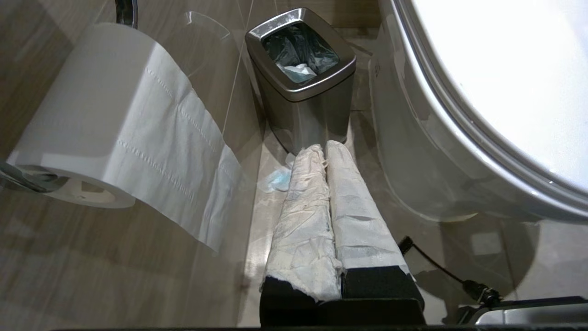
From the camera, how far is the toilet bowl, in cm? Tell me briefly.
Roughly 35.1 centimeters.
From the camera, how far is the toilet roll seen at column 97, row 136, in cm? Tell me briefly.
Roughly 16.6 centimeters.
From the camera, how far is the lid seen at column 295, row 91, in cm? Tell me briefly.
Roughly 57.9 centimeters.
Looking at the picture, what's the actual width of the lid seen at column 295, row 91, in cm? Tell me briefly.
That'd be about 18.3 centimeters.
